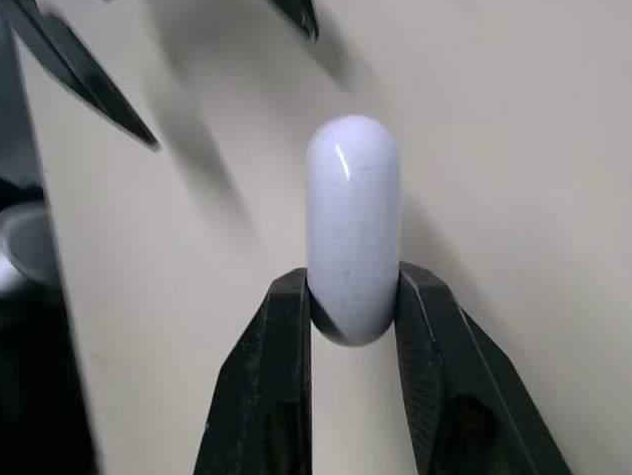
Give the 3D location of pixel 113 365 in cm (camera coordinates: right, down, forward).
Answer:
(-9.2, 5.8, 17.7)

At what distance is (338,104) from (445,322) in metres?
0.143

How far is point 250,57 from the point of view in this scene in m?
0.203

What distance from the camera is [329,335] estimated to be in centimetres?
8.4

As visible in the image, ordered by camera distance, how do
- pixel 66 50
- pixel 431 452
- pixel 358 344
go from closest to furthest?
1. pixel 431 452
2. pixel 358 344
3. pixel 66 50

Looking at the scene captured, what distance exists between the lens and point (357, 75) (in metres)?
0.189

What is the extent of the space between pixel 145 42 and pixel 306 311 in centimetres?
21.2

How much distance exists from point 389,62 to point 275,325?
0.160 m

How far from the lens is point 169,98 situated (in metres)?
0.207

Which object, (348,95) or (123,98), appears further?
(348,95)

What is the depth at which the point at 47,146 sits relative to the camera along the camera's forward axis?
21.7 centimetres

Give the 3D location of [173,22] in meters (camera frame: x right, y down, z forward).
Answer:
(-0.080, -0.121, 0.219)

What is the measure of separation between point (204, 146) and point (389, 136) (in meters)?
0.136

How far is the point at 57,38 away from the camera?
0.133m

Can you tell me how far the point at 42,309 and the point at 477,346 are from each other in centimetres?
37.0

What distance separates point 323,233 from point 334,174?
0.039ft

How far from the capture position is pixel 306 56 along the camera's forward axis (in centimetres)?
19.7

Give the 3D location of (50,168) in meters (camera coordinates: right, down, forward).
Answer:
(-0.146, -0.038, 0.213)

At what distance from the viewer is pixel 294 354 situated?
6.4 centimetres

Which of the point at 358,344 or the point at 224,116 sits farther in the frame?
the point at 224,116

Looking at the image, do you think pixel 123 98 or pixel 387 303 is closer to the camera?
pixel 387 303

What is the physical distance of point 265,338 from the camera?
0.220 feet

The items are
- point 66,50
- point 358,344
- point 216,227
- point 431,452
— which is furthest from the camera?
point 216,227
